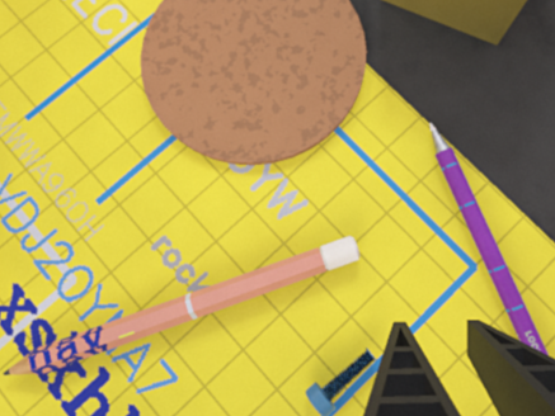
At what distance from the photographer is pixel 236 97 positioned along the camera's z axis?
21.8 cm

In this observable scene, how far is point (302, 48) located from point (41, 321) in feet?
0.49

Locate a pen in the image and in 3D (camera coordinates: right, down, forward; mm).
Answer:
[487,244], at (79, 14, 196)

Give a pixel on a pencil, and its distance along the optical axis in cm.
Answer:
[186,307], 20.1 cm

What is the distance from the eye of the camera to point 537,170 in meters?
0.21

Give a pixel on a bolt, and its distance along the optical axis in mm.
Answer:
(337,384), 192 mm

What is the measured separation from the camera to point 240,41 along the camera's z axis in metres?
0.22

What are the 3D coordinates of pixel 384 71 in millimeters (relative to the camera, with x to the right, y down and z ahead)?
(45, -58, 219)

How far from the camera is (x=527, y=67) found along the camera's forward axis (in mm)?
214

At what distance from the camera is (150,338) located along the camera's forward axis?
20.9 centimetres

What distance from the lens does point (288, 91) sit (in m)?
0.22

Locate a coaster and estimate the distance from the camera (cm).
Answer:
(253, 60), 22.0 cm

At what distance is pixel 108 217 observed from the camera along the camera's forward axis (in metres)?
0.22

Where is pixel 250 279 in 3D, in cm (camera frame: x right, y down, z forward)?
(-1.0, 2.6, 20.0)

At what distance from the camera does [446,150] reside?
0.667ft
